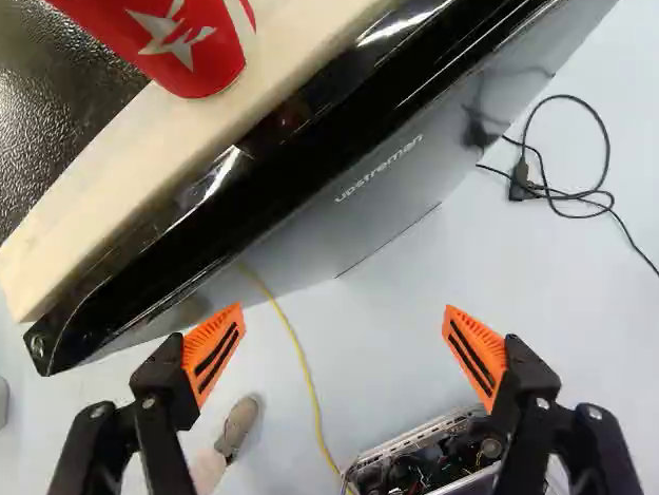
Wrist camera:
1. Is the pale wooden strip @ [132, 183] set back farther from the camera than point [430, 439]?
nope
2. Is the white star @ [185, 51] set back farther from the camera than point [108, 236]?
nope
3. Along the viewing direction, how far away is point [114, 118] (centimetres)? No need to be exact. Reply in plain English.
The estimated depth of point [114, 118] from the camera is 14 cm.
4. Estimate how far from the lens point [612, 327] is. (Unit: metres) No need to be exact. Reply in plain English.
The camera is separated from point [612, 327] by 0.72 m.
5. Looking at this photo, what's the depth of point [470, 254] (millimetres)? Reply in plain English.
The distance between the lens and point [470, 254] is 825 mm.
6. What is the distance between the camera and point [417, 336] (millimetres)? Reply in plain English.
In camera coordinates, point [417, 336] has a depth of 844 mm.
